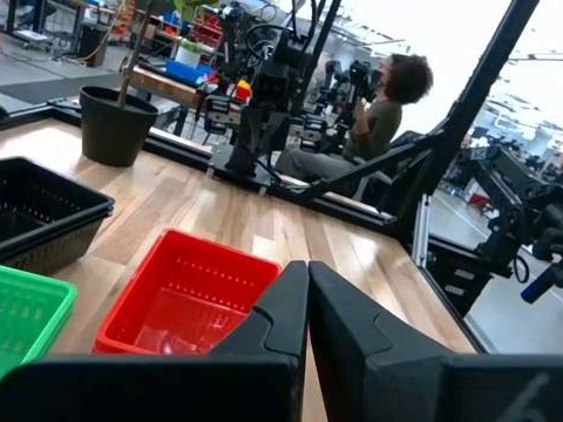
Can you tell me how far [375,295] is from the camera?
1.790 feet

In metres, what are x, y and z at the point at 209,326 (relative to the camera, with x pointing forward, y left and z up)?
(0.346, 0.066, -0.106)

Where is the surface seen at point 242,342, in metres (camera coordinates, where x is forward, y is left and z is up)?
(0.060, 0.006, -0.021)

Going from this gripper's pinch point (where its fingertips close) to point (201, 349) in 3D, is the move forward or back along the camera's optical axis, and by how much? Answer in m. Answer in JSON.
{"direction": "forward", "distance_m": 0.208}

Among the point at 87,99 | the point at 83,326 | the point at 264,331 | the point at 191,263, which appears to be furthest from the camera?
the point at 87,99

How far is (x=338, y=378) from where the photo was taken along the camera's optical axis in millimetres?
73

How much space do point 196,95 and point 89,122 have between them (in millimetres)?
1236

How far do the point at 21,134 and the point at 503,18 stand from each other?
0.84m

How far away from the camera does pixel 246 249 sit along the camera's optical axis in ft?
1.74

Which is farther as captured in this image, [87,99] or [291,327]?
[87,99]

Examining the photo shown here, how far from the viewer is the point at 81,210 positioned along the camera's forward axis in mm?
370

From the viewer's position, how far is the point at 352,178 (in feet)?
2.54

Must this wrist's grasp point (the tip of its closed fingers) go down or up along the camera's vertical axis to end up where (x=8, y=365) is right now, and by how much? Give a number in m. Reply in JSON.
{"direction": "down", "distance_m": 0.083}

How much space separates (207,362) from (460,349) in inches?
21.71

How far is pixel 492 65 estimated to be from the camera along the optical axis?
693mm

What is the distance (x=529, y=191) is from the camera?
31.36 inches

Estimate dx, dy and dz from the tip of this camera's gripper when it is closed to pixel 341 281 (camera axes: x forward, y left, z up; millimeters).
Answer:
(-22, -5, 4)

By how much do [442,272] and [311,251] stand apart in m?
0.40

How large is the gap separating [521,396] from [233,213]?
23.52 inches

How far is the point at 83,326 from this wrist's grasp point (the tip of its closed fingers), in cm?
26.8

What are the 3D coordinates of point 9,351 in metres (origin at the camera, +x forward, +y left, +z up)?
(0.255, 0.186, -0.096)

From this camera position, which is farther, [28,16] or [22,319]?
[28,16]

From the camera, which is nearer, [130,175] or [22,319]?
[22,319]

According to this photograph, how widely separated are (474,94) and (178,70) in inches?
62.37

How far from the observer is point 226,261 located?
1.178 feet

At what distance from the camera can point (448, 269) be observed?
0.84 m

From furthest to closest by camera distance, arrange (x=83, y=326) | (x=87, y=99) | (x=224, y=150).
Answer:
(x=224, y=150), (x=87, y=99), (x=83, y=326)
